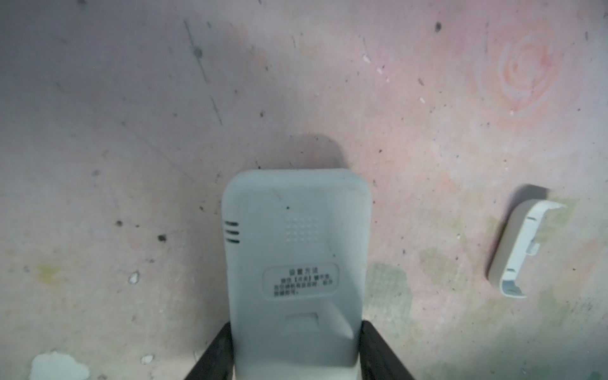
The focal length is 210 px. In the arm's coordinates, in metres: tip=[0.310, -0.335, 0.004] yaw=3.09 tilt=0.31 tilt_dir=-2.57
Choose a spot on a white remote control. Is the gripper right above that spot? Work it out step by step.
White remote control: at (295, 237)
Spot straight below the gripper: (294, 331)
Offset right in the picture ≈ -0.001 m
Offset up in the picture ≈ 0.046 m
Picture right, in the arm's axes = (cos(yaw), sin(yaw)) = (cos(3.09), sin(3.09)) = (-0.999, 0.052)
Picture up, in the arm's axes = (-sin(yaw), cos(yaw)) = (-0.052, -0.999)
Move = offset right × picture right + offset up × picture up = -0.001 × (-0.999, 0.052) + 0.046 × (-0.052, -0.999) = (-0.001, -0.046) m
Goal = tip + move = (0.310, -0.335) + (-0.001, -0.046) = (0.309, -0.381) m
Length of the move = √((-0.001)² + (-0.046)²) = 0.046 m
Lined up (within 0.02 m)? 0.046 ≥ 0.02, so no
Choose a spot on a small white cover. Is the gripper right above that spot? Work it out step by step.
Small white cover: at (516, 250)
Spot straight below the gripper: (294, 331)
Offset right in the picture ≈ 0.137 m
Offset up in the picture ≈ 0.017 m
Picture right, in the arm's axes = (cos(yaw), sin(yaw)) = (cos(3.09), sin(3.09)) = (-0.999, 0.052)
Picture up, in the arm's axes = (-sin(yaw), cos(yaw)) = (-0.052, -0.999)
Move = offset right × picture right + offset up × picture up = 0.137 × (-0.999, 0.052) + 0.017 × (-0.052, -0.999) = (-0.138, -0.010) m
Goal = tip + move = (0.310, -0.335) + (-0.138, -0.010) = (0.172, -0.345) m
Length of the move = √((-0.138)² + (-0.010)²) = 0.138 m
Lined up (within 0.02 m)? 0.138 ≥ 0.02, so no
